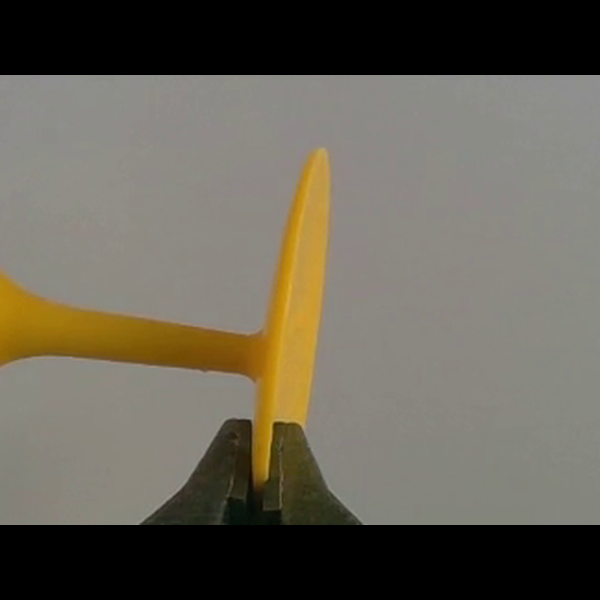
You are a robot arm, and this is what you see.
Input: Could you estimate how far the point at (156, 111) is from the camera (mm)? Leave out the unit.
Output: 354
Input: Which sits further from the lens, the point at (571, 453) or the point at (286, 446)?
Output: point at (571, 453)
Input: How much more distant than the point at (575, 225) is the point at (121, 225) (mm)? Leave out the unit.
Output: 53
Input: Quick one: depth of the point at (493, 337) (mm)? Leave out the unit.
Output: 297
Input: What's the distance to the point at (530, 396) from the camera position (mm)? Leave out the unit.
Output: 290
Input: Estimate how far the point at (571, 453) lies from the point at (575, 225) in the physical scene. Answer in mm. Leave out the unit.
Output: 83
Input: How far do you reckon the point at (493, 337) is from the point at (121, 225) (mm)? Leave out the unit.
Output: 164
